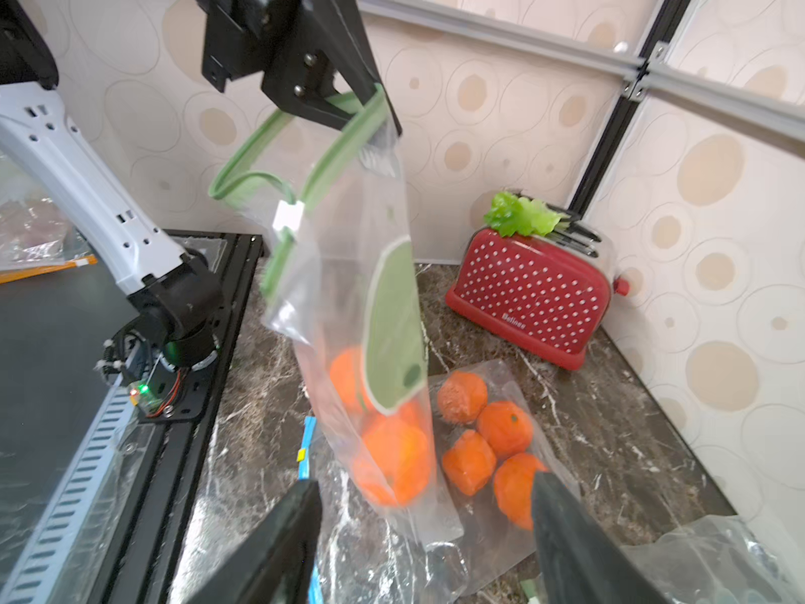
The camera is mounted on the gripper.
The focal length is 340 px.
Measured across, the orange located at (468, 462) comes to 6.1 cm.
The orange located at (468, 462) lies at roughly 40.8 cm from the camera.
